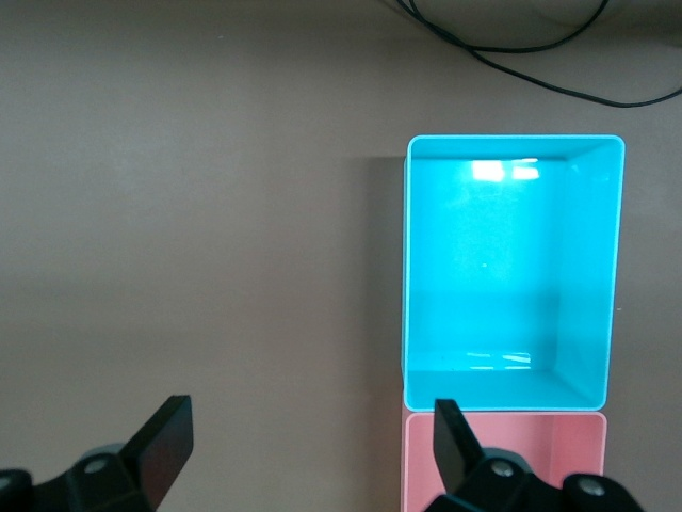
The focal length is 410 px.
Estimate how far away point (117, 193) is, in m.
0.56
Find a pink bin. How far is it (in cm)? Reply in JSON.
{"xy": [559, 443], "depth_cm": 57.9}
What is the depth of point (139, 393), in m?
0.60
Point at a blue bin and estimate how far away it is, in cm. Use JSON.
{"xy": [513, 216], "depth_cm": 56.2}
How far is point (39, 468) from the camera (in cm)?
61.0
